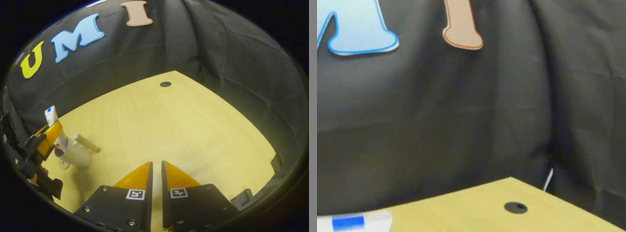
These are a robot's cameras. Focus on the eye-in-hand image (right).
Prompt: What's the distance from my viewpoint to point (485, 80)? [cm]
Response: 75.8 cm.

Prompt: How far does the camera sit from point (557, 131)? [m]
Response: 0.934 m.

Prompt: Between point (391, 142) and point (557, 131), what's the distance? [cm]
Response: 65.4 cm.

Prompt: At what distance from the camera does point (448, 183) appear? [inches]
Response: 25.9 in.

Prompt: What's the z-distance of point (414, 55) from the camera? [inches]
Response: 25.1 in.

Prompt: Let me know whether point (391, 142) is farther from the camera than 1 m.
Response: No.

